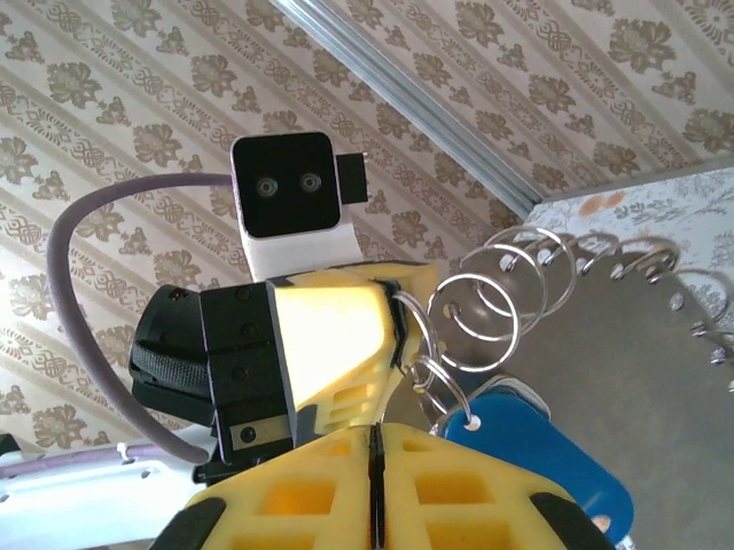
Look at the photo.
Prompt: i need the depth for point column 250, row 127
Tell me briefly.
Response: About 721 mm.

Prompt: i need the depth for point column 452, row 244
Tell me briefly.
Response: About 825 mm.

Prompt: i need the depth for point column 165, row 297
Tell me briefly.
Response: About 247 mm.

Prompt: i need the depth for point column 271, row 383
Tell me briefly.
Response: About 172 mm.

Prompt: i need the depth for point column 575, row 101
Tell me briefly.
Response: About 588 mm.

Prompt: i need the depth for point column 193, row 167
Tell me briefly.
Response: About 698 mm.

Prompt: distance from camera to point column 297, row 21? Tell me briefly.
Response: The camera is 734 mm from point column 297, row 21.

